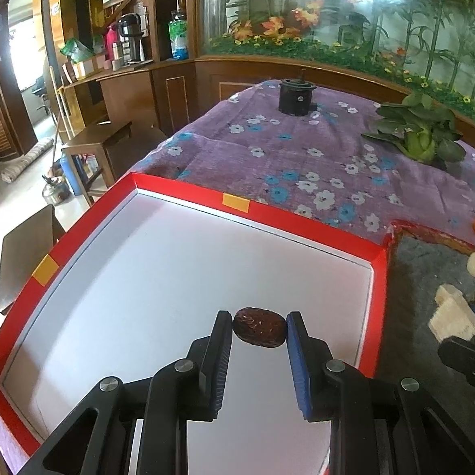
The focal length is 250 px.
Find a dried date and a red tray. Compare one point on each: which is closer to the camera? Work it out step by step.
Dried date: at (260, 333), depth ≈ 11.5 cm
Red tray: at (380, 280), depth ≈ 17.4 cm
Depths: 11.5 < 17.4
Answer: dried date
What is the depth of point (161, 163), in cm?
27.4
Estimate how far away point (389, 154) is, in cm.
33.3
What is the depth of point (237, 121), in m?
0.361
